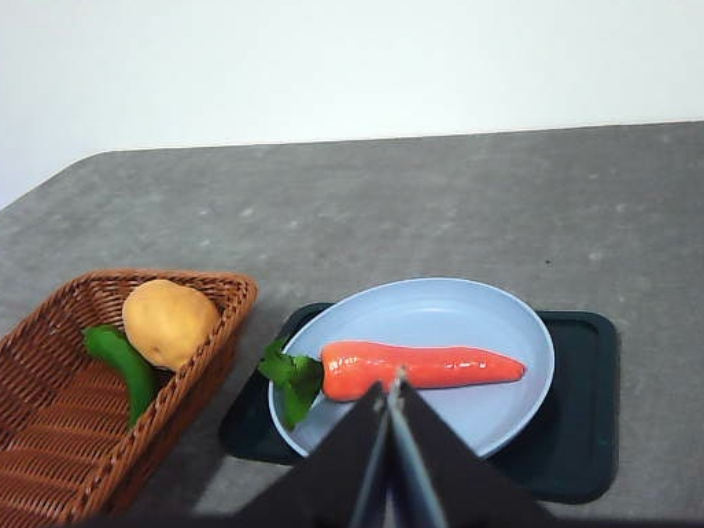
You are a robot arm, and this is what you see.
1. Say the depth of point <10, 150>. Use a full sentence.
The range from the camera to point <10, 150> is 1067 mm.
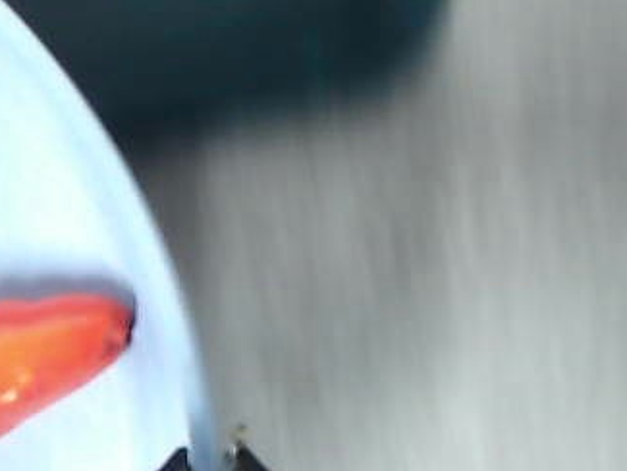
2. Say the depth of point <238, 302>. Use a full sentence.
The range from the camera to point <238, 302> is 205 mm.
